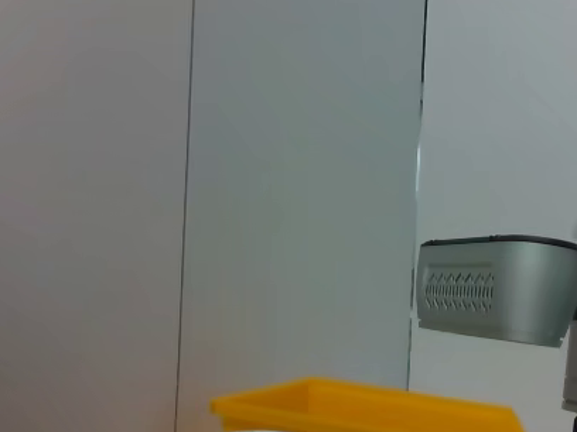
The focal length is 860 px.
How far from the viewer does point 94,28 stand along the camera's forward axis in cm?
60.7

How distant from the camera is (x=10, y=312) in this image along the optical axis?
0.56 metres

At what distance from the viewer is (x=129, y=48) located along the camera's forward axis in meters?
0.64

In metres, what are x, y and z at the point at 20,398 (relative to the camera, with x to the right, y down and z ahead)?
(-0.175, 0.120, 0.564)

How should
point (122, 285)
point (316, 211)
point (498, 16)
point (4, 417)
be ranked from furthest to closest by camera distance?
point (498, 16) → point (316, 211) → point (122, 285) → point (4, 417)

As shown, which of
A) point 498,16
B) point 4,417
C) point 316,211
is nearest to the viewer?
point 4,417

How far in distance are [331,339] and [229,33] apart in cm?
32.8

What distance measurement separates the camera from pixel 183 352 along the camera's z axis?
0.69 metres

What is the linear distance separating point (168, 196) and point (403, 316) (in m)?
0.42

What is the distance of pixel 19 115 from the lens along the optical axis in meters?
0.56

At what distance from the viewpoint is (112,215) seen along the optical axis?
62.4 cm

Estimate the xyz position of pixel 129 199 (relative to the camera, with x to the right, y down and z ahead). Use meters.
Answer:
(-0.117, -0.012, 0.637)

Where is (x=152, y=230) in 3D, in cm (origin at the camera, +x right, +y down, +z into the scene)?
(-10.4, 1.1, 65.7)

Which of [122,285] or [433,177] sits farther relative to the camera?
[433,177]

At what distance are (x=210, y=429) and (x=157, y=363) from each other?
0.300ft

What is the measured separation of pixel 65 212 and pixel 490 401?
1.887 ft

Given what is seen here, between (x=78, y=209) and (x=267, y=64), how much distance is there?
0.826ft

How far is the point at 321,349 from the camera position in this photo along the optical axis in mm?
856

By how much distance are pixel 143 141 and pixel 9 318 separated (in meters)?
0.17

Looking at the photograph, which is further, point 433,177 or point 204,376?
point 433,177

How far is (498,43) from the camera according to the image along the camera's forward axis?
0.97 meters

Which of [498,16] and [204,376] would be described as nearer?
[204,376]

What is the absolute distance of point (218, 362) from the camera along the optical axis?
72.5 cm
